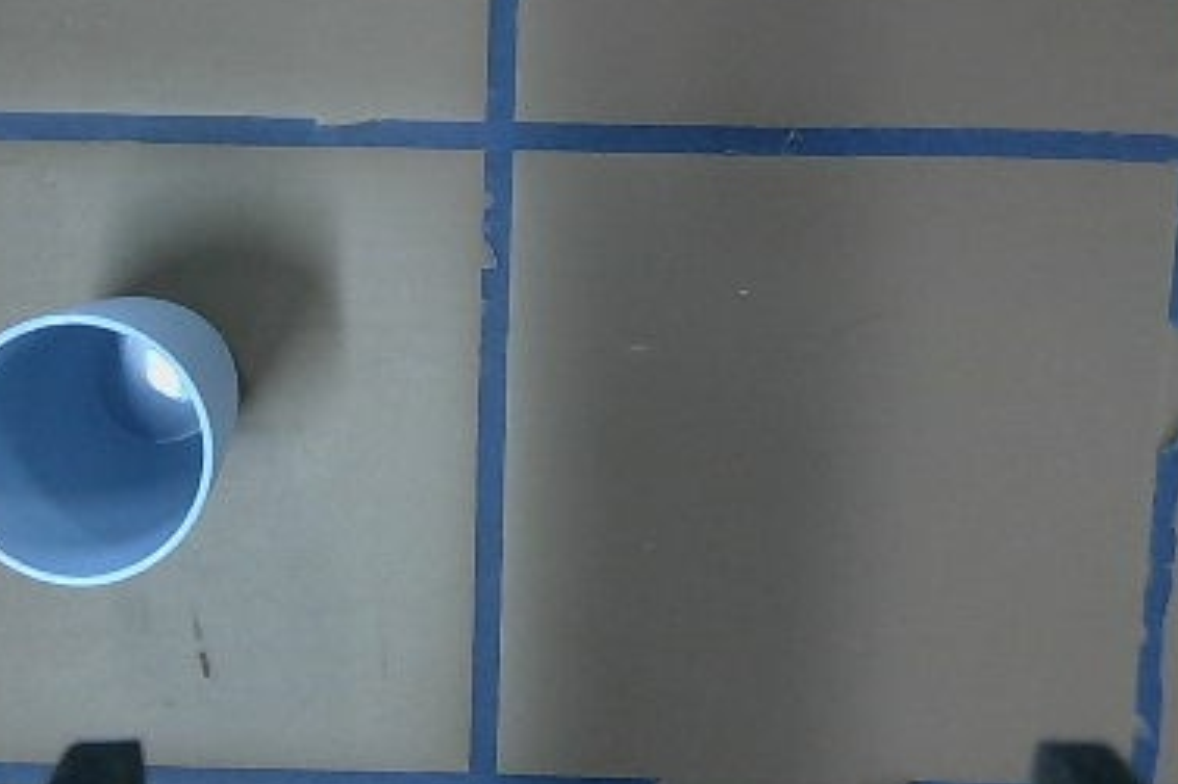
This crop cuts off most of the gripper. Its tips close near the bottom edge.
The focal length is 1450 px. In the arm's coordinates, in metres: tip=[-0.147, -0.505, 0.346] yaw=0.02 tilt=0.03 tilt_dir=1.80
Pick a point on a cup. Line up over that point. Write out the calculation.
Cup: at (85, 438)
Spot straight below the gripper: (515, 341)
Gap right in the picture ≈ -0.149 m
Gap up in the picture ≈ -0.028 m
Picture right, in the arm's axes = (cos(yaw), sin(yaw)) = (cos(0.02), sin(0.02)) = (1.000, 0.020)
Picture up, in the arm's axes = (-sin(yaw), cos(yaw)) = (-0.020, 1.000)
Move = gap right · picture right + gap up · picture up = -0.149 · (1.000, 0.020) + (-0.028) · (-0.020, 1.000) = (-0.148, -0.031) m
Target = tip + move = (-0.147, -0.505) + (-0.148, -0.031) = (-0.295, -0.536) m
Length of the move = √((-0.148)² + (-0.031)²) = 0.151 m
Lined up to begin with (within 0.02 m)? 0.151 ≥ 0.02, so no
